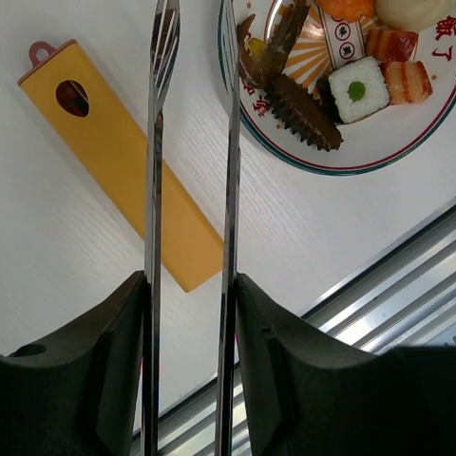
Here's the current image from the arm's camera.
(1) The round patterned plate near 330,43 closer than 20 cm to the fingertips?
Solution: No.
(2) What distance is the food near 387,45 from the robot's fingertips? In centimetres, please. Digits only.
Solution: 23.6
